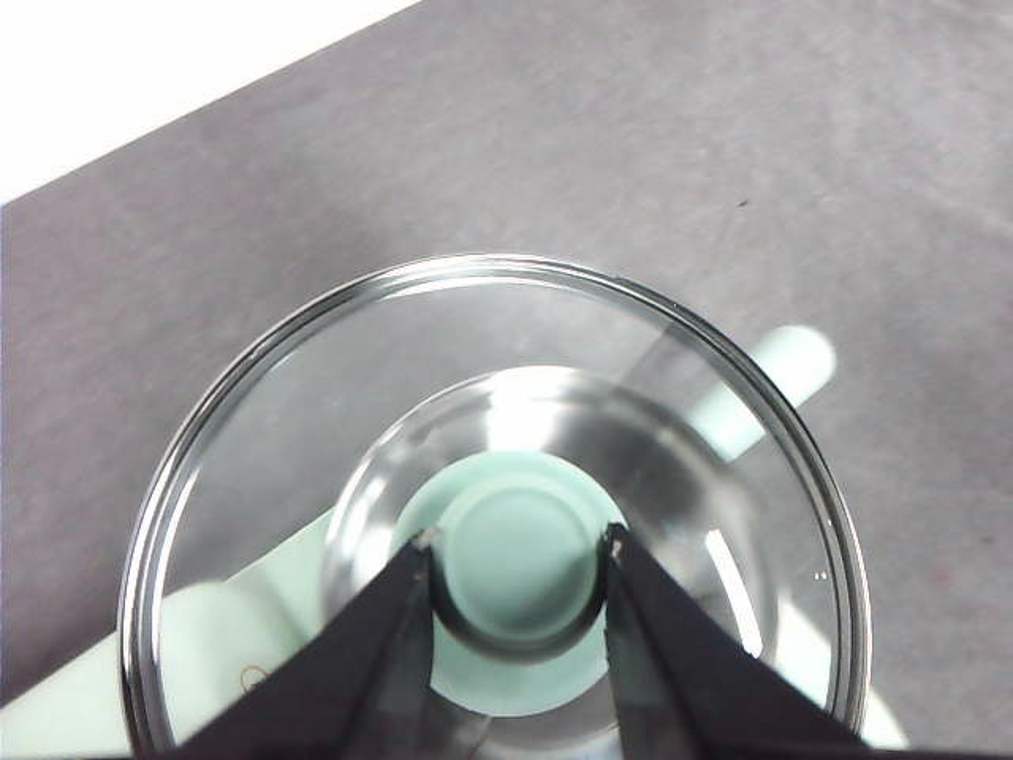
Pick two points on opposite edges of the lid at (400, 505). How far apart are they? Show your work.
Actual size ~ 15.7 cm
Opposite edges: (144, 505), (842, 505)
Size in the image = 842 - 144 = 698 px
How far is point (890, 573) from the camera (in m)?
0.39
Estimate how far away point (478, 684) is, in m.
0.12
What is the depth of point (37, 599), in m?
0.36
